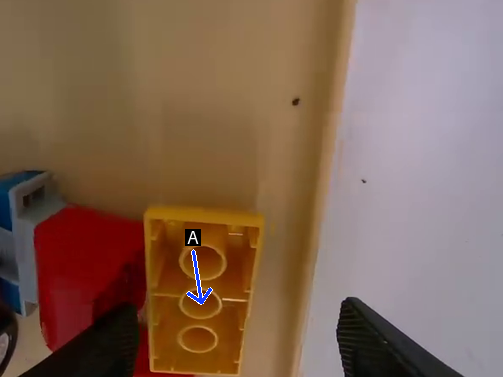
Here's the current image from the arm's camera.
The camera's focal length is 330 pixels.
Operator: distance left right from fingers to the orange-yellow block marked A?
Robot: 1.2 cm left
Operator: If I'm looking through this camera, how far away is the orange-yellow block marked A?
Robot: 10.6 cm
